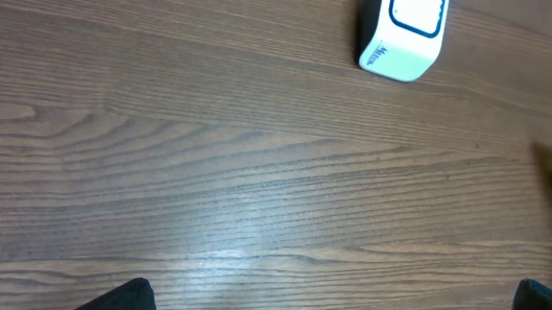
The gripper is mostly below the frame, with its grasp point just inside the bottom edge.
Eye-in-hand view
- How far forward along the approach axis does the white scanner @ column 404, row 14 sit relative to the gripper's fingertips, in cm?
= 34.7
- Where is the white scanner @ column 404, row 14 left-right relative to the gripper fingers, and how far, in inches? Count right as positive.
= +3.3
